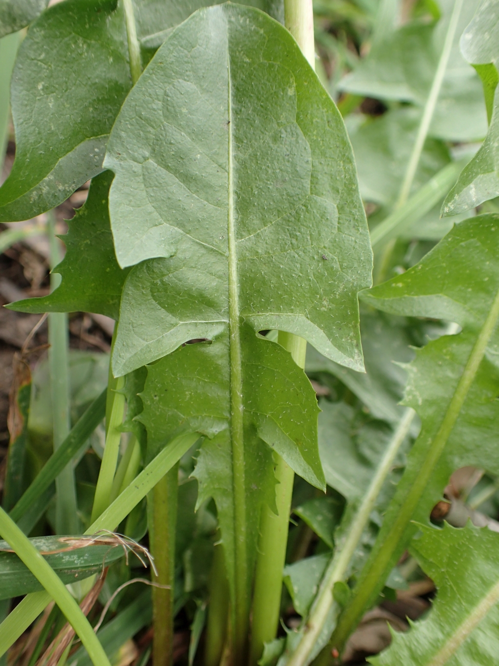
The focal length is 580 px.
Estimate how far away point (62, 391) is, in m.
0.20
